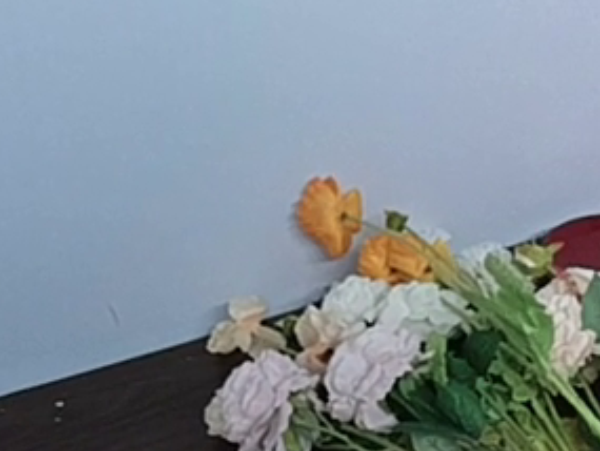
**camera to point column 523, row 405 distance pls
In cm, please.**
approximately 45.5 cm

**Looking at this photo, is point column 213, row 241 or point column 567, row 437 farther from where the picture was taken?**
point column 213, row 241

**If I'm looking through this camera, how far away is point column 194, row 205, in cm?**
approximately 56.1 cm

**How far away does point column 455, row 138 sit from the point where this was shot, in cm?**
approximately 60.0 cm

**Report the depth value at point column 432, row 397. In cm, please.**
approximately 43.3 cm

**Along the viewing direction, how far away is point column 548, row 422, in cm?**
approximately 43.7 cm

